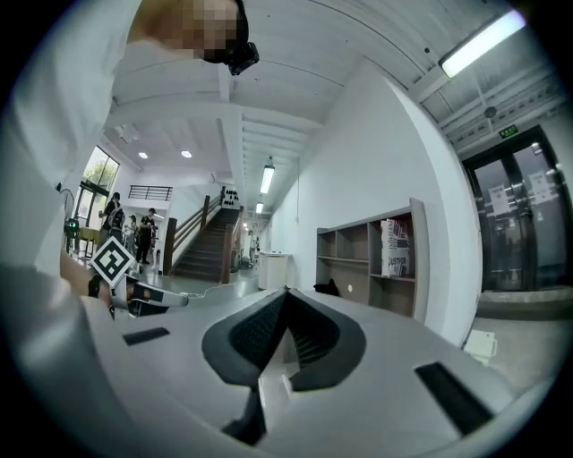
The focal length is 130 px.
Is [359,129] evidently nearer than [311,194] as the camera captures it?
Yes

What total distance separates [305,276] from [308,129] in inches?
88.09

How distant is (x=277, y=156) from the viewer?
2.58 meters

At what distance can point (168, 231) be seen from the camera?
102.86 inches

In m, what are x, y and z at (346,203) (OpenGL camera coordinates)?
(0.501, 0.179, -1.093)

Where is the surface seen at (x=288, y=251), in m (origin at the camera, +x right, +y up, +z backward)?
(0.008, -0.568, -2.757)

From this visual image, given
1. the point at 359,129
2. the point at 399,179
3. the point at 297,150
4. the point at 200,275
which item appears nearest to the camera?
the point at 399,179

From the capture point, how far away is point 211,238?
3.73 metres

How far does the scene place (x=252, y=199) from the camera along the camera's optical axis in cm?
467.3

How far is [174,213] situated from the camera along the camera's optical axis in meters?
2.85

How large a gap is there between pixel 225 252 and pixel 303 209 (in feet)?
6.53

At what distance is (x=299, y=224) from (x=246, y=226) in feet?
9.70

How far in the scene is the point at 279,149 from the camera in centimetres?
239.9

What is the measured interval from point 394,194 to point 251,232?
176.63 inches

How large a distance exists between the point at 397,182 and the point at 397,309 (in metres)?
0.68

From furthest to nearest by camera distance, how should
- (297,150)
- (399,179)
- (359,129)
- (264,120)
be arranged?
(297,150), (264,120), (359,129), (399,179)

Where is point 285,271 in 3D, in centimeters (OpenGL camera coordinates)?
(-5.1, -75.5, -209.0)

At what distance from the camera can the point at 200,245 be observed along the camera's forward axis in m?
3.47

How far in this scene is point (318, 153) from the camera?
1718 mm

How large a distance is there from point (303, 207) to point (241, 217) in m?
2.95

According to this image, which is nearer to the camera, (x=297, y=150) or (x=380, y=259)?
(x=380, y=259)

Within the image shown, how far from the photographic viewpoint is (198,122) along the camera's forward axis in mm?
1997

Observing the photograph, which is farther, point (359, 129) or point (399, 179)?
point (359, 129)
